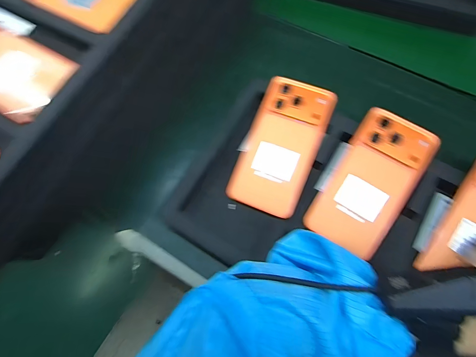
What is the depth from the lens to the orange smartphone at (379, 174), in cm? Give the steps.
Edge pixels: (408, 121), (334, 242)
Physical size across the line of sight ≈ 15.9 cm
Size in the image = √((408 - 334)² + (242 - 121)²) = 142 px
Focal length ≈ 280 px
Depth = focal length · physical size / size in the image = 280 · 15.9 / 142 = 31.4 cm
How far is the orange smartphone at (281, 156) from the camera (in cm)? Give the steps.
Edge pixels: (306, 83), (256, 209)
Physical size across the line of sight ≈ 16.1 cm
Size in the image = √((306 - 256)² + (209 - 83)²) = 136 px
Depth = focal length · physical size / size in the image = 280 · 16.1 / 136 = 33.1 cm
